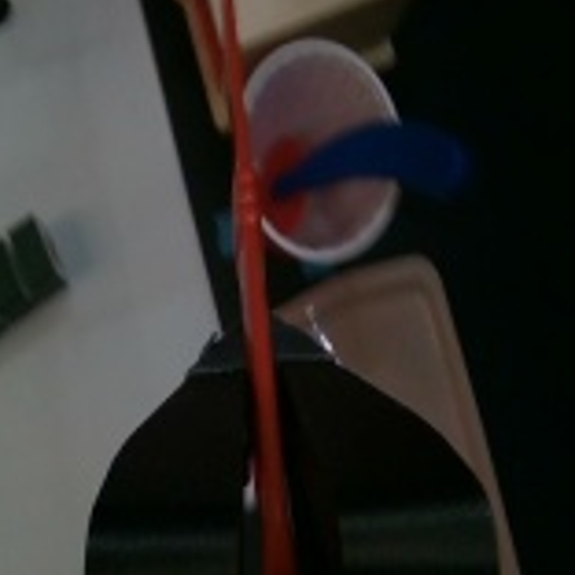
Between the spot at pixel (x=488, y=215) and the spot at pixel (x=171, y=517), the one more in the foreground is the spot at pixel (x=171, y=517).
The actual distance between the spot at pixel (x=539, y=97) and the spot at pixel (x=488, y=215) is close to 92 mm.
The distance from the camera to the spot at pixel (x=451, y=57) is 490 mm.
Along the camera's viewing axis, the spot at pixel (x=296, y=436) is 97 mm out.
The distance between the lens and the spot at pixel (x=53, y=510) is 394 mm.
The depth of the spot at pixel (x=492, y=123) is 488 mm.
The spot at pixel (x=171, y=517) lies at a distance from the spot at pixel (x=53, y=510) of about 367 mm.
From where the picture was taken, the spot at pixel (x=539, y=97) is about 498 mm away.
